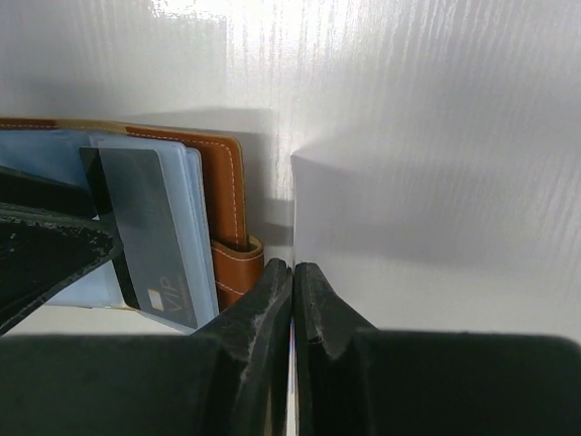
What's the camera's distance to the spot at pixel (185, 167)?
0.149 meters

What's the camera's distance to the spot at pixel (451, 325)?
0.203 meters

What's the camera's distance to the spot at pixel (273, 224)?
0.192 meters

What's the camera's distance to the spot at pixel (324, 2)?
0.155 meters

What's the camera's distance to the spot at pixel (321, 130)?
0.174 meters

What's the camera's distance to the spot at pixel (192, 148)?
0.152 meters

